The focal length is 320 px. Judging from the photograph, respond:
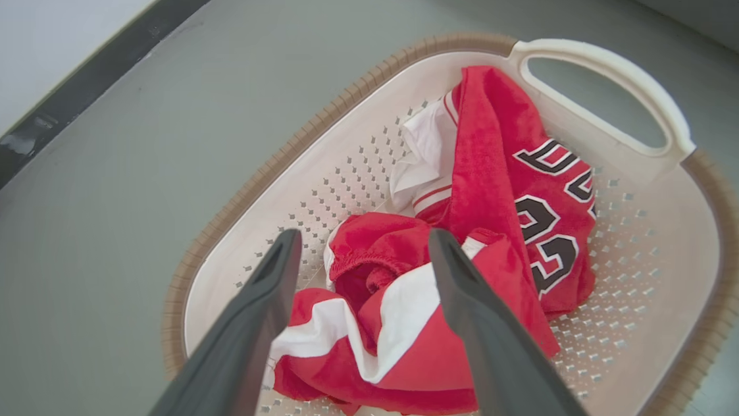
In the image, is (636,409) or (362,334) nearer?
(636,409)

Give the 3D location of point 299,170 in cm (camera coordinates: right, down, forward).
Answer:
(-4.9, -2.6, 22.4)

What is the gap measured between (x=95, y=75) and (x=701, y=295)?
2.298 feet

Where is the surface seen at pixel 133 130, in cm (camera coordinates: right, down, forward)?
(-33.7, -11.1, 44.5)

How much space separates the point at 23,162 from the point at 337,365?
57.3cm

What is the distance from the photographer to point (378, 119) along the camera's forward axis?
24.0cm

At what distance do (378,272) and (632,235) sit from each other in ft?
0.593

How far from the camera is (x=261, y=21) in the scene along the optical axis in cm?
46.5

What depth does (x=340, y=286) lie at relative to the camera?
0.268 meters

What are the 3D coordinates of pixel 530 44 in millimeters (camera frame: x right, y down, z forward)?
(100, -102, 191)

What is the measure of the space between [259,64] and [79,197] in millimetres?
308

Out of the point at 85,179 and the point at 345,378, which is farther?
the point at 85,179

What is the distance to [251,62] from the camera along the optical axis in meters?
0.445

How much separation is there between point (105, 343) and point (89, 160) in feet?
0.845

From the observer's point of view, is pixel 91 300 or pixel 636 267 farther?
pixel 91 300

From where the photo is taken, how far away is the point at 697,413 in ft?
0.840

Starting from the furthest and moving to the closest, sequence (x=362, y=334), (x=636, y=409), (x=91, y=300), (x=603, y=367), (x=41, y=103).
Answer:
1. (x=41, y=103)
2. (x=91, y=300)
3. (x=362, y=334)
4. (x=603, y=367)
5. (x=636, y=409)

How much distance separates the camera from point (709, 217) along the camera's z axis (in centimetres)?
16.2

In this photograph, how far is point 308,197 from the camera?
0.250 meters

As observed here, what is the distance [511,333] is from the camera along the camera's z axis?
0.212 feet

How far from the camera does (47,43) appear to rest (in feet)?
1.293

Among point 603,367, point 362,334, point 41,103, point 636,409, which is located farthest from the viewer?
point 41,103

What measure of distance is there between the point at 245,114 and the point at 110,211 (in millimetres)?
216
